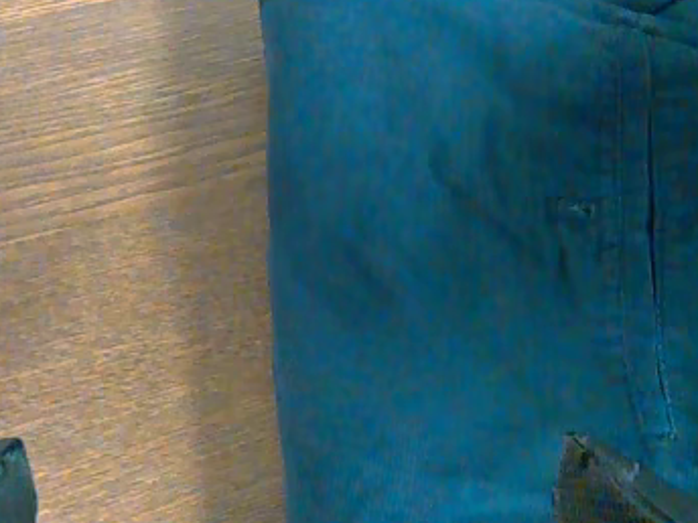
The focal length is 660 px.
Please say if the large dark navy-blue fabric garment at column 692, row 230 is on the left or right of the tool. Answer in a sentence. From the hand's current position, the large dark navy-blue fabric garment at column 692, row 230 is to the right.
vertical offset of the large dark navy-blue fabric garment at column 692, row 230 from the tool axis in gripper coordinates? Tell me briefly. The gripper should go 3.3 centimetres down.
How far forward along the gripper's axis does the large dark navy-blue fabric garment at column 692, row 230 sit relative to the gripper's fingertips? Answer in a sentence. Measured along the approach axis, the fingertips are short of the large dark navy-blue fabric garment at column 692, row 230 by 15.1 centimetres.
